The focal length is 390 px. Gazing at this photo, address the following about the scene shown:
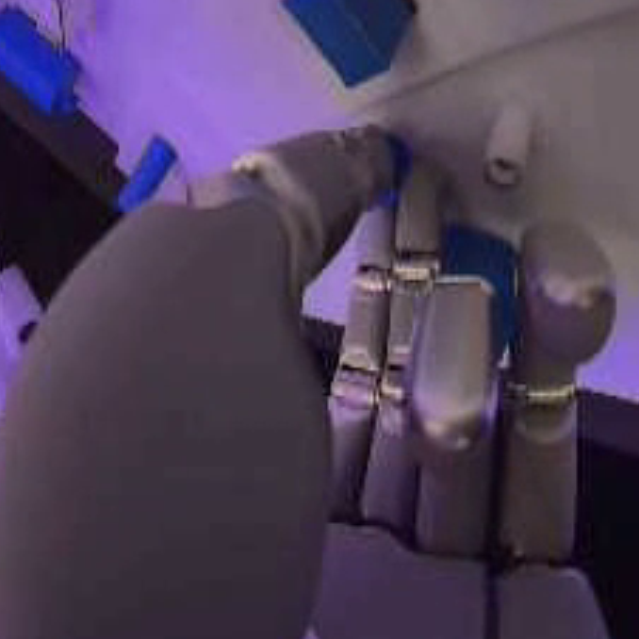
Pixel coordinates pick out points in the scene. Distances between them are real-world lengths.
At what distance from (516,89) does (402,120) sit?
1.42 inches

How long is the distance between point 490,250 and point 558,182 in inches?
1.38

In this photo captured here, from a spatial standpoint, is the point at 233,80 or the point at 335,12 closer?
the point at 335,12

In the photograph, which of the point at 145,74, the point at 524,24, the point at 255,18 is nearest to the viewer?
the point at 524,24

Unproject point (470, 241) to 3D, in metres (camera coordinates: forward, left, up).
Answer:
(0.128, -0.053, 0.021)

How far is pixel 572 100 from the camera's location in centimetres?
7.1

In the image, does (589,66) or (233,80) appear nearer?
(589,66)

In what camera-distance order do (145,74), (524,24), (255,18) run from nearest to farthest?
1. (524,24)
2. (255,18)
3. (145,74)

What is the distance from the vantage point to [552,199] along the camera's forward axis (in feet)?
0.317

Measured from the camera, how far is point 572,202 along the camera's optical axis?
9.3 cm

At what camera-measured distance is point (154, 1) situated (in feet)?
0.369

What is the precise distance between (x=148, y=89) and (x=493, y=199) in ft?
0.536

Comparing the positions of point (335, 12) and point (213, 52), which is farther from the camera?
point (213, 52)

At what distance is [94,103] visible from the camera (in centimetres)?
21.9

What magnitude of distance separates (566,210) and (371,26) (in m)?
0.072

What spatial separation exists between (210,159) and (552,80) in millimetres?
168

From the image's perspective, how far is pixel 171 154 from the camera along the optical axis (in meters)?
0.181

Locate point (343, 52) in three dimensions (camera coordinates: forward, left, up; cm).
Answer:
(6.8, -0.5, 4.2)

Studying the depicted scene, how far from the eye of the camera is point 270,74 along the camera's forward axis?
0.387ft

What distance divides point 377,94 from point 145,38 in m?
0.105

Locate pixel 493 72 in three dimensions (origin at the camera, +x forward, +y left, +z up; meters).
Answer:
(0.078, -0.042, 0.045)

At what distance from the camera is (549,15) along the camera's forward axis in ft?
0.185

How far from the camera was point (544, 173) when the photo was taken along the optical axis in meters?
0.092
